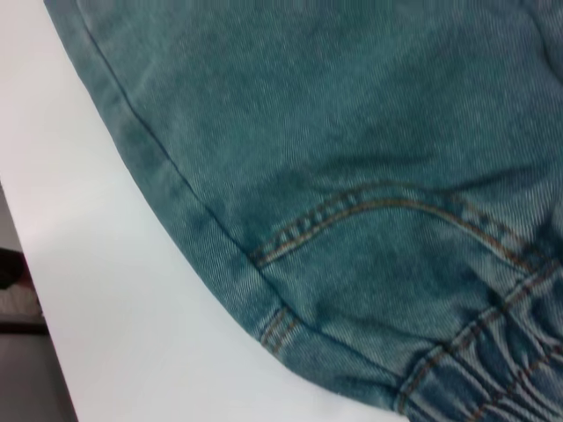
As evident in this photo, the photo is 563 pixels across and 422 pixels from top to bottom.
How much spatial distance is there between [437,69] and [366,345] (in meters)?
0.12

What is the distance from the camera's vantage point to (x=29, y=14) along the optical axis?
13.12 inches

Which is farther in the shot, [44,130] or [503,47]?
[44,130]

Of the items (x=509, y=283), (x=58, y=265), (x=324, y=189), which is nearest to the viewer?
(x=509, y=283)

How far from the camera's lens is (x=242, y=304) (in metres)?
0.24

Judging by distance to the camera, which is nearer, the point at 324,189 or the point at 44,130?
the point at 324,189

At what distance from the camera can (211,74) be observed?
26.6 cm

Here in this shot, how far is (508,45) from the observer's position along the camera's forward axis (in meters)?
0.21

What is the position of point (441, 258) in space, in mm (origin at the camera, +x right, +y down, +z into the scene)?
(61, 19, 213)

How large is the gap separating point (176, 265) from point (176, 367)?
1.88 inches

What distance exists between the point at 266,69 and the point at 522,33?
0.366ft

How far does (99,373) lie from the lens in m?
0.26

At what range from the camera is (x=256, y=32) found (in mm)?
259

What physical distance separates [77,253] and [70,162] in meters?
0.05

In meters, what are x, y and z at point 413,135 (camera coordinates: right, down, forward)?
(0.053, -0.032, 0.224)

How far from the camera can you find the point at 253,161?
0.25m

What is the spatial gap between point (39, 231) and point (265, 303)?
0.14 metres

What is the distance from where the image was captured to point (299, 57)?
250 mm

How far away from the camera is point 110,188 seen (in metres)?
0.28

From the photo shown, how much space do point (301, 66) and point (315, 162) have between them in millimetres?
48

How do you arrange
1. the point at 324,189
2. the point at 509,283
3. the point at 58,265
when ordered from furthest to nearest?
the point at 58,265 → the point at 324,189 → the point at 509,283

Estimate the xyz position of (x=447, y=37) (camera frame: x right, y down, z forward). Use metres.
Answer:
(0.066, -0.073, 0.223)
